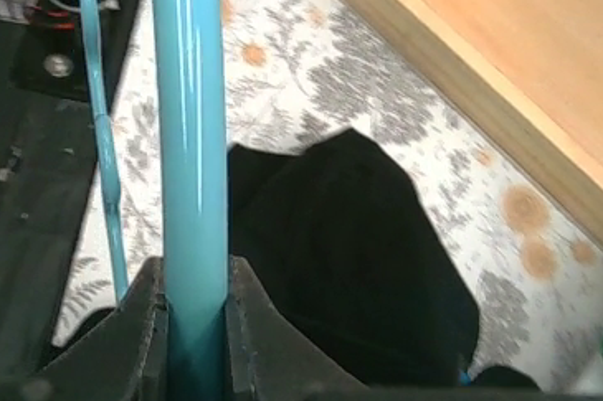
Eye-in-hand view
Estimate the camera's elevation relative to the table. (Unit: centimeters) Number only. 47.0
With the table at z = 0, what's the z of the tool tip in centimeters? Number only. 32.3
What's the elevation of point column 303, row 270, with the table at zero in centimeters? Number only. 8.3
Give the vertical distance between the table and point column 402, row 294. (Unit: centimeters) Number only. 10.8
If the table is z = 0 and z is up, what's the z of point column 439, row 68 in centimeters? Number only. 2.6
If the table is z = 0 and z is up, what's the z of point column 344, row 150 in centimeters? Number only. 7.5
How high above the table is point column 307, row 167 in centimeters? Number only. 7.4
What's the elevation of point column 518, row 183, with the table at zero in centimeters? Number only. 0.0
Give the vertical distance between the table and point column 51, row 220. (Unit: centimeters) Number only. 0.0
